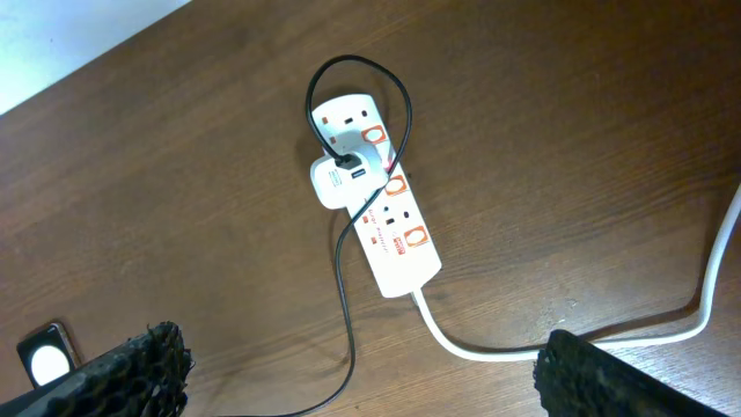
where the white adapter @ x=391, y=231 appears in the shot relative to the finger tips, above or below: above
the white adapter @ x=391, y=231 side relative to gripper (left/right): right
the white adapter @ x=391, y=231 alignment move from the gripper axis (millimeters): 23 right and 104 down
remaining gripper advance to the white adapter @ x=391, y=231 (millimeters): 256
